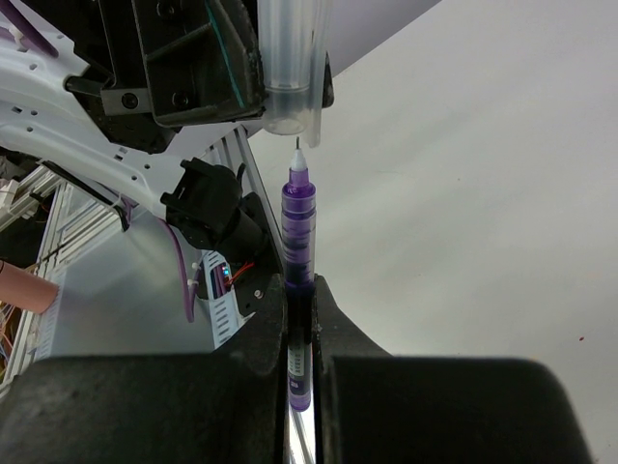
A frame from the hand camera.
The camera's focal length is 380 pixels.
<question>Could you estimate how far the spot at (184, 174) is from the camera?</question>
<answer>Around 41.6 centimeters.</answer>
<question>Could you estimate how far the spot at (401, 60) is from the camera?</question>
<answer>Around 59.3 centimeters.</answer>
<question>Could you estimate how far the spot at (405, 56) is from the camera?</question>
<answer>Around 59.5 centimeters.</answer>
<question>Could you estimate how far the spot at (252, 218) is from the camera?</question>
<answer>Around 55.2 centimeters.</answer>
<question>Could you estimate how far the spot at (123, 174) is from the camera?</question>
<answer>Around 39.5 centimeters.</answer>
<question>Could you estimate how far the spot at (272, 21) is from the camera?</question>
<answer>Around 7.6 centimeters.</answer>
